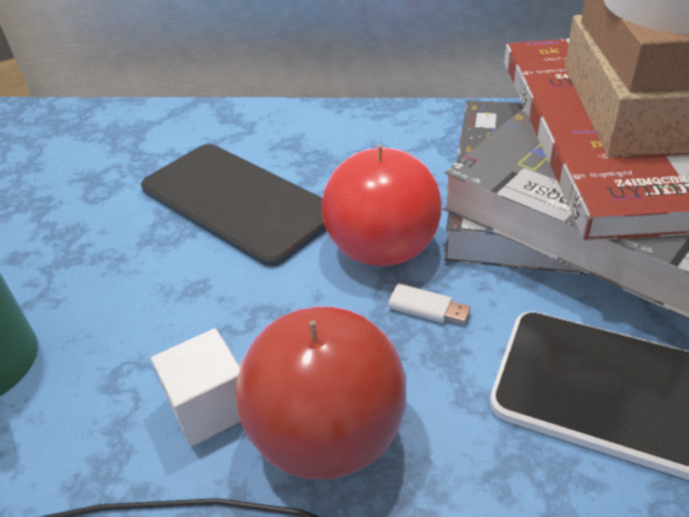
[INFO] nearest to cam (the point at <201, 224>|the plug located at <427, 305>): plug located at <427, 305>
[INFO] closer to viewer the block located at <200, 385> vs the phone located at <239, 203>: block
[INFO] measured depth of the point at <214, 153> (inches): 20
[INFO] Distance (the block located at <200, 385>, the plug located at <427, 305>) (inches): 5
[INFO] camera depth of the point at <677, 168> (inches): 14
